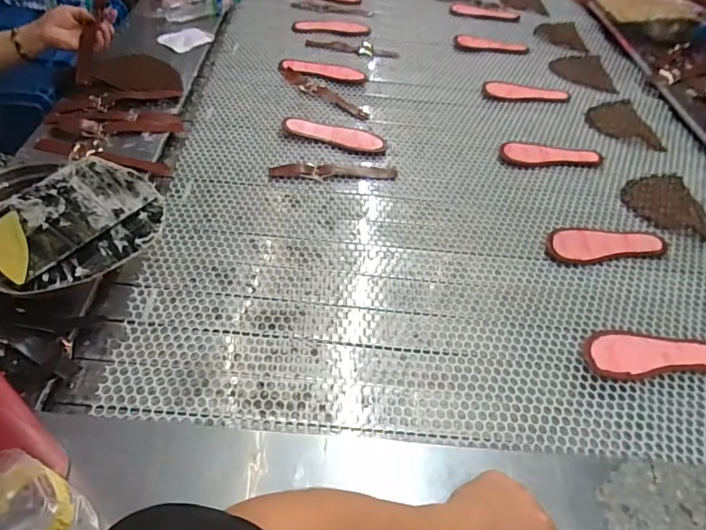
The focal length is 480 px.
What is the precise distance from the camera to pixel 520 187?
3.339 feet

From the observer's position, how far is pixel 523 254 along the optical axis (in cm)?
88.7

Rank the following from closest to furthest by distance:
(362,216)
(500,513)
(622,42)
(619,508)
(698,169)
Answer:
1. (500,513)
2. (619,508)
3. (362,216)
4. (698,169)
5. (622,42)

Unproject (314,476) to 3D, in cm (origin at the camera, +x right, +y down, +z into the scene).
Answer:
(-4.5, 24.1, 54.4)

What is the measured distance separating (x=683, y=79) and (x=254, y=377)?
4.855 feet

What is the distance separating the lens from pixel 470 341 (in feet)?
2.419

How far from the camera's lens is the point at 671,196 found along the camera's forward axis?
107.2 cm

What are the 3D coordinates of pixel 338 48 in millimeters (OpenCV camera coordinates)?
(-44, -603, 1338)

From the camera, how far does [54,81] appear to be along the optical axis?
3.113 feet

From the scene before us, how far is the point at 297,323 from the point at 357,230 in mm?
225

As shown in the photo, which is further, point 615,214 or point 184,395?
point 615,214

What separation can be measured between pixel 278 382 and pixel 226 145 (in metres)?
0.556

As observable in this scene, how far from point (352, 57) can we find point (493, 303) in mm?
854

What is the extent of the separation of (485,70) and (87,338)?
46.84 inches

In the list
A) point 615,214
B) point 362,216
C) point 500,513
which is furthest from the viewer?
point 615,214

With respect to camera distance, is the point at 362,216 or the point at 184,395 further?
the point at 362,216

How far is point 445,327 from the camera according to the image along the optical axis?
74.6 cm

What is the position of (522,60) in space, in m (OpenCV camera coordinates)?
(0.483, -0.588, 1.426)

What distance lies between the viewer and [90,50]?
3.108 feet

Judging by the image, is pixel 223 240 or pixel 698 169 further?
pixel 698 169

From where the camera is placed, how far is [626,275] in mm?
894

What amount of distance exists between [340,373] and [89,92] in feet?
2.581

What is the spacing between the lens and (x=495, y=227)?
3.047 feet
